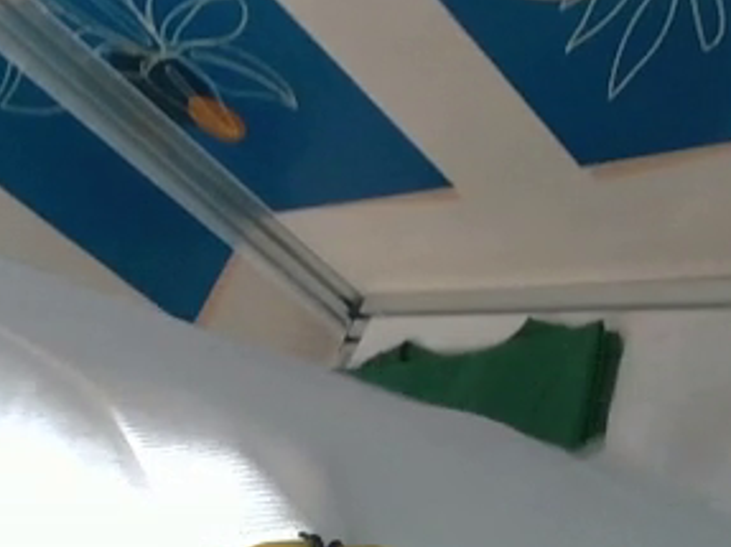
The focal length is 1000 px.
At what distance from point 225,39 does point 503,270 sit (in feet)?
1.06

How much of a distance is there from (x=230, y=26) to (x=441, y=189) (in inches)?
8.68

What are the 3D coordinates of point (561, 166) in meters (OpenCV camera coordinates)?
(0.144, -0.079, 0.745)

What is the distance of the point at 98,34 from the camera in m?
0.86

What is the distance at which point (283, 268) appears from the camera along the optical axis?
3.445 feet

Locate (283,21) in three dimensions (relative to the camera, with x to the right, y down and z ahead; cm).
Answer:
(-6.1, -18.7, 73.4)

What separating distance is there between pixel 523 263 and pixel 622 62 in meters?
0.29

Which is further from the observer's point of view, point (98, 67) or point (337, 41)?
point (98, 67)

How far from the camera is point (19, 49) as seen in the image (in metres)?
0.86

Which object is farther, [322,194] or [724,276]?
[322,194]

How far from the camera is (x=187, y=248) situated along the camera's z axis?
3.251 ft

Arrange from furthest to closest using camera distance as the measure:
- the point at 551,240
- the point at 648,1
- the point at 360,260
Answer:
the point at 360,260 → the point at 551,240 → the point at 648,1

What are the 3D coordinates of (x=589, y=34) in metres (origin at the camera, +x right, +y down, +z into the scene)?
(0.138, -0.148, 0.619)

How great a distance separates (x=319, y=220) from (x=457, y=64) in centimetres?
31.9

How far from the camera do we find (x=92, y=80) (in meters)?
0.90

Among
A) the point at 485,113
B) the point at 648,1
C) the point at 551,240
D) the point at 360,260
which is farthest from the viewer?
the point at 360,260

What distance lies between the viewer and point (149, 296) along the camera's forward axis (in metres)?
0.96

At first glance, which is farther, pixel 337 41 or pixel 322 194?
pixel 322 194

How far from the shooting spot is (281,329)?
41.85 inches

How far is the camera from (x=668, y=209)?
734 millimetres

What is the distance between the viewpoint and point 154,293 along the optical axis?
96.5 cm

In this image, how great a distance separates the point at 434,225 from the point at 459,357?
0.12 meters

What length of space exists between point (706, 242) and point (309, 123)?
0.33 meters
